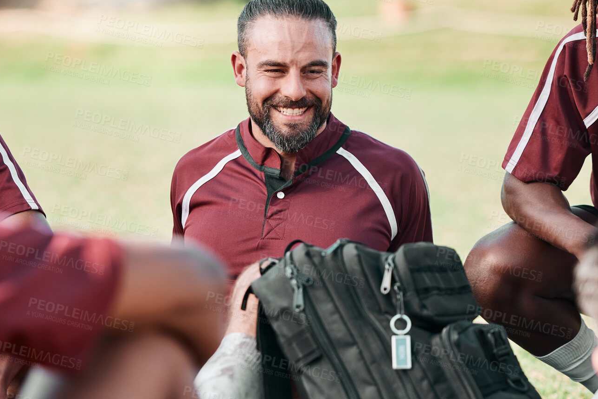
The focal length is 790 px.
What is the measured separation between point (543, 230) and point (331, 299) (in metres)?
1.15

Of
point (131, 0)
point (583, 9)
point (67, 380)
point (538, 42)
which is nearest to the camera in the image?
point (67, 380)

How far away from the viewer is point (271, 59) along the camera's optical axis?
2925 millimetres

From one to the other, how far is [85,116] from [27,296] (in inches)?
510

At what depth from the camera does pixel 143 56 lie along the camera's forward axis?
20100 millimetres

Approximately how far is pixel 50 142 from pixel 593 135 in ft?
30.1

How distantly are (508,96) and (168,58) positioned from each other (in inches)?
342

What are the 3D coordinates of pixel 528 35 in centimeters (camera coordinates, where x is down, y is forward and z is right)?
(-388, 1883, 542)

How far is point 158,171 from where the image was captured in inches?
373

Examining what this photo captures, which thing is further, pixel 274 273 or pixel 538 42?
pixel 538 42

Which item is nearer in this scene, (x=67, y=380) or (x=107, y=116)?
(x=67, y=380)

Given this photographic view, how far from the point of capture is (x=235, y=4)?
22.5m

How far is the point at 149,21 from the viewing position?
21.8m

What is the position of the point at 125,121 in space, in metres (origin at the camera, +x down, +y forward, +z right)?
(-1.36, 13.62, -3.01)

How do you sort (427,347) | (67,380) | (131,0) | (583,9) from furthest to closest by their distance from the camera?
1. (131,0)
2. (583,9)
3. (427,347)
4. (67,380)

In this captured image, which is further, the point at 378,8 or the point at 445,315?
the point at 378,8

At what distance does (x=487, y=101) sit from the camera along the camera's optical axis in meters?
15.0

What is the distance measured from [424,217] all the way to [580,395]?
3.53 feet

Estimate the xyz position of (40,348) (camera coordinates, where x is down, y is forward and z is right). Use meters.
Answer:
(0.26, 1.37, -0.46)

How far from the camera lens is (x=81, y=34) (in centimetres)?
2137

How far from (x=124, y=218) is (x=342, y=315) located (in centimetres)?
501

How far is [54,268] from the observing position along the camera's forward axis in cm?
133

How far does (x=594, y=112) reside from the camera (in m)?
2.93
